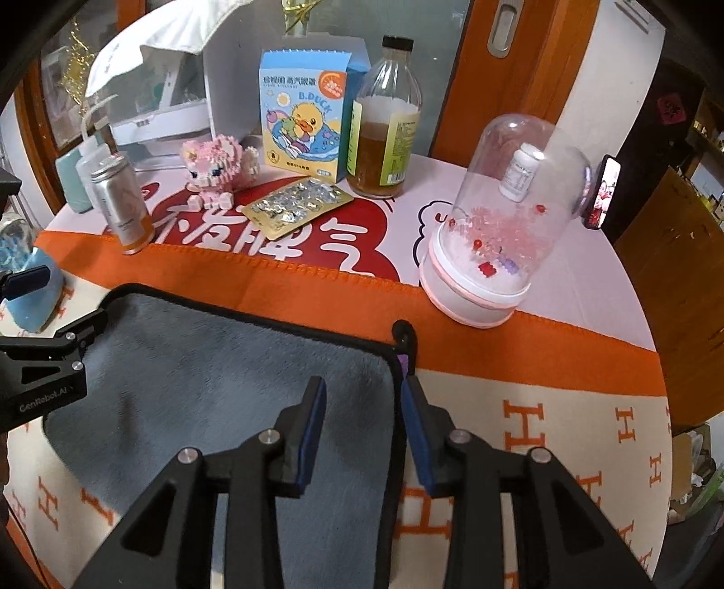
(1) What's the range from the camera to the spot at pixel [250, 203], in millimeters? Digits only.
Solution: 293
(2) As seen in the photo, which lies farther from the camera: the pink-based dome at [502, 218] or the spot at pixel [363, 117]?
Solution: spot at pixel [363, 117]
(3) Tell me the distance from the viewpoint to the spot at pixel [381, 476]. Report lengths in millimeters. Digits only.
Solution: 148
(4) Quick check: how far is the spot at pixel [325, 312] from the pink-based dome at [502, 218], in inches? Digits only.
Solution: 6.1
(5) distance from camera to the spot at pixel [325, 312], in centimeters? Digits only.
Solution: 22.5
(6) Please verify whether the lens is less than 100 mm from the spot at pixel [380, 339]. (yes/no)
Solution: No.
